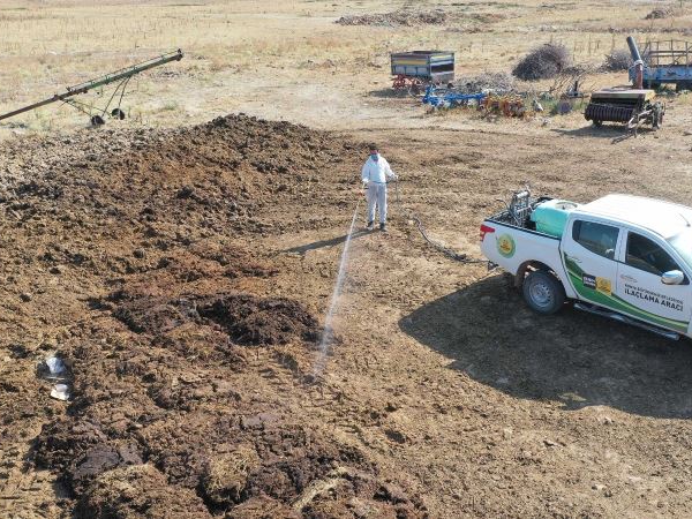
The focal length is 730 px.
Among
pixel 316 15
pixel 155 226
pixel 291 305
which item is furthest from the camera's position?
pixel 316 15

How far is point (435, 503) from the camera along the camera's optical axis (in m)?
7.67

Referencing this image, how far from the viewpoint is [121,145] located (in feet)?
64.7

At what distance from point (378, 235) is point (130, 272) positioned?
4.80m

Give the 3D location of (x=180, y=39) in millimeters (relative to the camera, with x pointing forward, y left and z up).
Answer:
(50012, 11075, 14747)

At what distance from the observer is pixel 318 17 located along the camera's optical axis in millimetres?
70959

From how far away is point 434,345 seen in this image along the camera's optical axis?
10.7m

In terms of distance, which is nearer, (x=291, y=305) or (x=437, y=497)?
(x=437, y=497)

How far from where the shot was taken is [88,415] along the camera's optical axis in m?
9.06

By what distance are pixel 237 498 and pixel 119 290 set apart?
6007 millimetres

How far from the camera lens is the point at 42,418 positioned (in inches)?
367

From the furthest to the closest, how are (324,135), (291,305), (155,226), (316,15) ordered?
(316,15)
(324,135)
(155,226)
(291,305)

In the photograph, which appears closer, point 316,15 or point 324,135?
point 324,135

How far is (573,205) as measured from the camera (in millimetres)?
11672

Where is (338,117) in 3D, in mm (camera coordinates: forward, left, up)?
(26059, 257, 5044)

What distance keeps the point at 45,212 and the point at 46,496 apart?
8829mm

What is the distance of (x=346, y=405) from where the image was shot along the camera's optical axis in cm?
934

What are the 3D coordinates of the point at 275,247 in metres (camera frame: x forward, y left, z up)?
(14.66, 1.40, 0.24)

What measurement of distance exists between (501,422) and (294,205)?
9.08 meters

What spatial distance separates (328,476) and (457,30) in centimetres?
5361

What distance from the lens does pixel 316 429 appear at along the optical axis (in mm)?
8801

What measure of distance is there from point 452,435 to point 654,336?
3758 millimetres

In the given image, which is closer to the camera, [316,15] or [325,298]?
[325,298]
